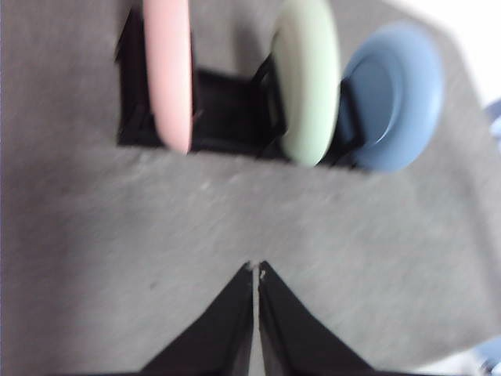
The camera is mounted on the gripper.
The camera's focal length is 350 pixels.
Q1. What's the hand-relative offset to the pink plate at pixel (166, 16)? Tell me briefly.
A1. Move the gripper 2.5 in to the left, 3.8 in up and 6.7 in forward.

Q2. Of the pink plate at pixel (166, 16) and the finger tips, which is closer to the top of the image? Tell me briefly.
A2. The pink plate at pixel (166, 16) is nearer the top of the image than the finger tips.

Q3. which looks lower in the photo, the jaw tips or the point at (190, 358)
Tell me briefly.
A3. In the photo, the point at (190, 358) appears lower than the jaw tips.

